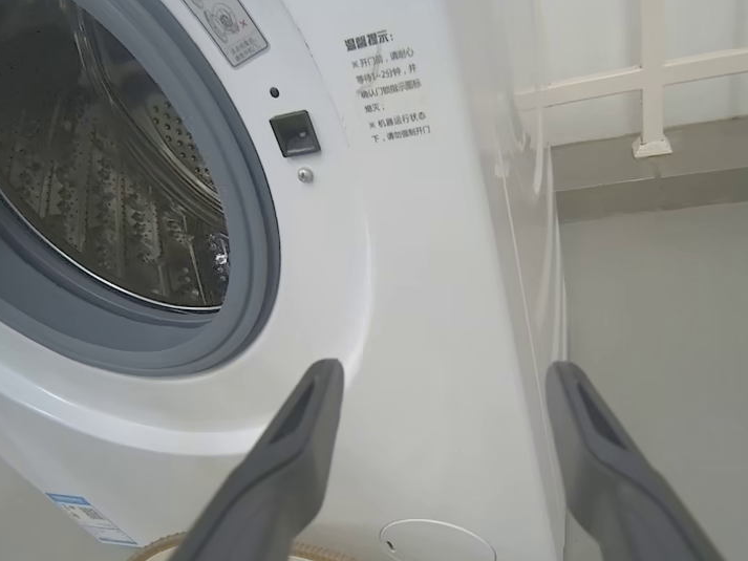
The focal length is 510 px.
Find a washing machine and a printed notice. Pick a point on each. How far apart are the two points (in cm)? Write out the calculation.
Washing machine: at (7, 65), depth: about 51.0 cm
Printed notice: at (381, 55), depth: about 22.0 cm
Difference across the image: about 44.1 cm
Depth difference = 51.0 - 22.0 = 29.0 cm
Total distance = sqrt(difference across the image^2 + depth difference^2) = sqrt(44.1^2 + 29.0^2) = 52.8 cm
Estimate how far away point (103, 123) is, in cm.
65.2
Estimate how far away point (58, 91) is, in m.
0.605
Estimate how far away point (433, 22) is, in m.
0.209
